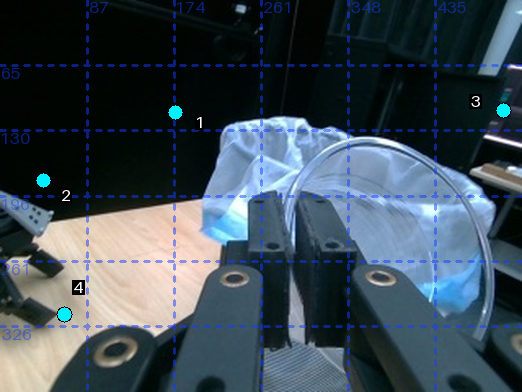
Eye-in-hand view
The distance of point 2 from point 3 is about 2.02 metres.
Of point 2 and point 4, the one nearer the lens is point 4.
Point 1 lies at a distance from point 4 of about 1.17 metres.
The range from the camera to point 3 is 1.69 metres.
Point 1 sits 1.48 metres from the camera.
